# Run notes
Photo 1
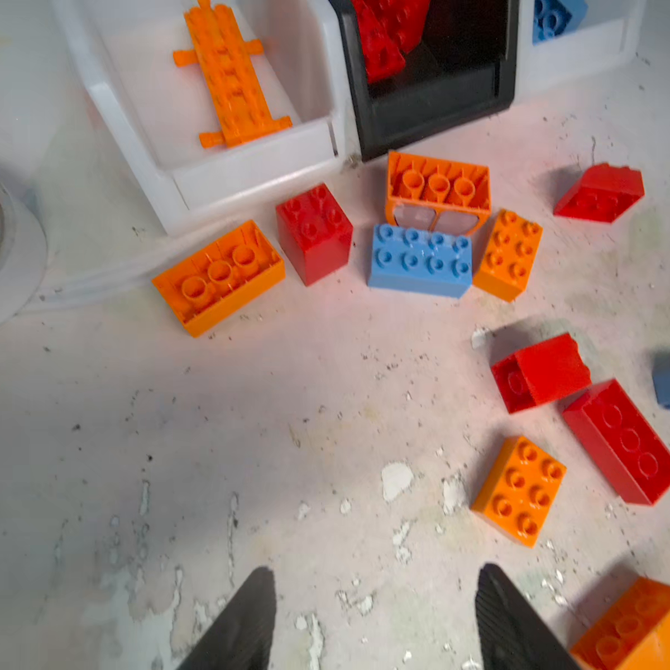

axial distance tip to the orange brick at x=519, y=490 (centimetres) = 9.1
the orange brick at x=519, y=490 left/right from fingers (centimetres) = right by 8.0
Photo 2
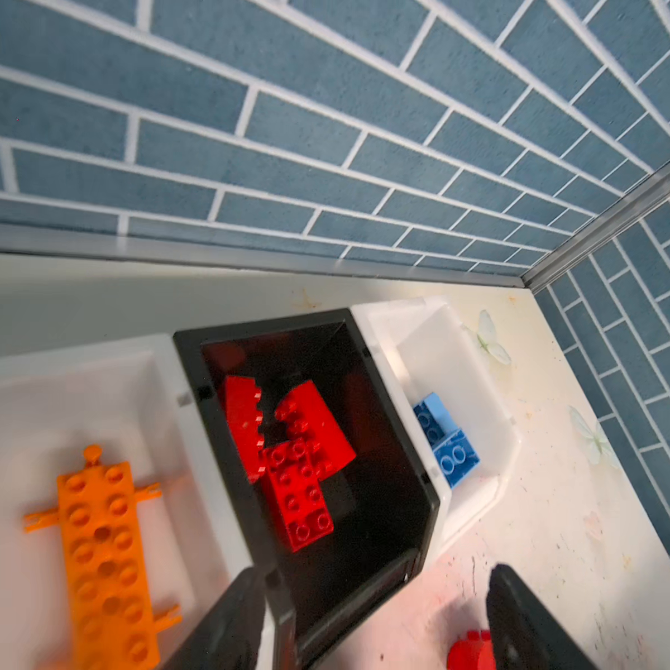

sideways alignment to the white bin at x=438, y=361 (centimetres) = right by 6.1
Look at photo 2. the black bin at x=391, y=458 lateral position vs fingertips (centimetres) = right by 1.1
